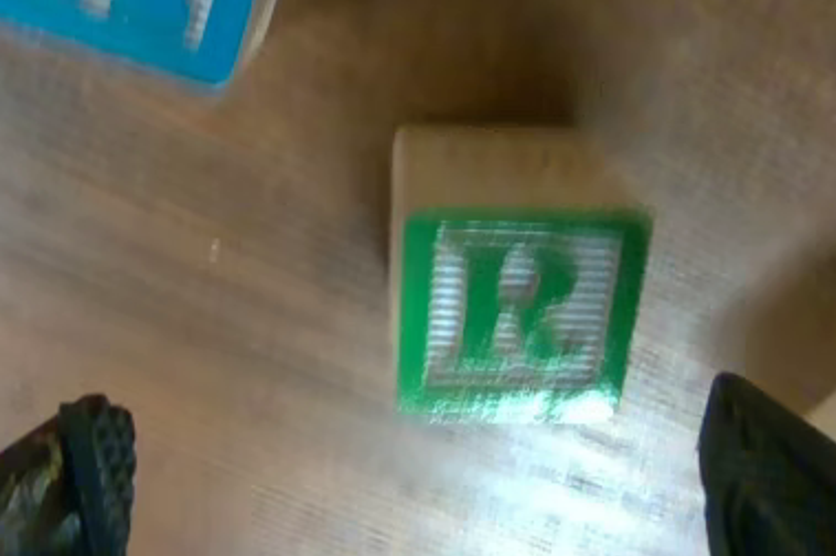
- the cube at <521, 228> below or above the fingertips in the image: Above.
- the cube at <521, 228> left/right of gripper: Right.
